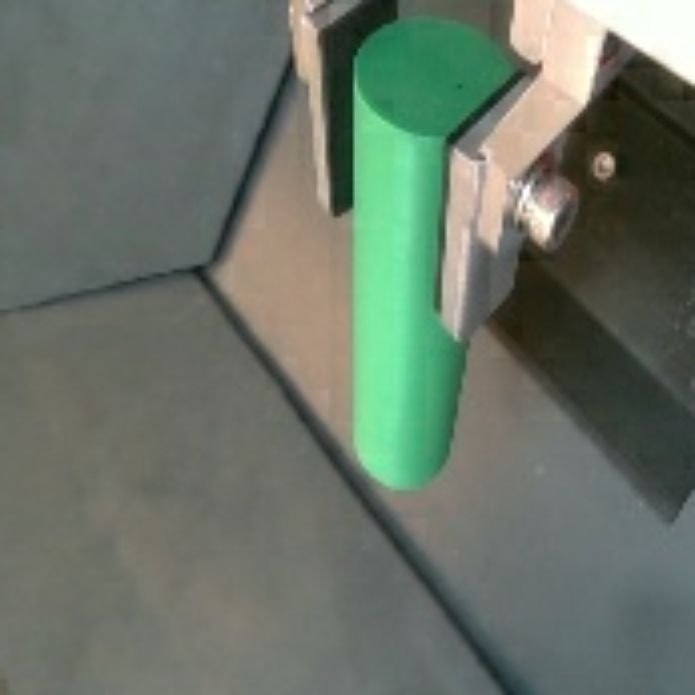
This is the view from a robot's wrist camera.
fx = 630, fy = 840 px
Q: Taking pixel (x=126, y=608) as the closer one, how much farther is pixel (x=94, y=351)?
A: The gap is 7.0 centimeters.
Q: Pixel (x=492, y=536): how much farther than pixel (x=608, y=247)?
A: Approximately 4.8 centimeters.
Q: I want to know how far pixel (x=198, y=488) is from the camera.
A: Somewhere near 38.7 centimeters.
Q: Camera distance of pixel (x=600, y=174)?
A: The camera is 28.6 centimeters from pixel (x=600, y=174).
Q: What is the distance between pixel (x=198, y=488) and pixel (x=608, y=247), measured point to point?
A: Roughly 25.5 centimeters.
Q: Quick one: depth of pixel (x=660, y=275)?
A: Roughly 27.9 centimeters from the viewpoint.
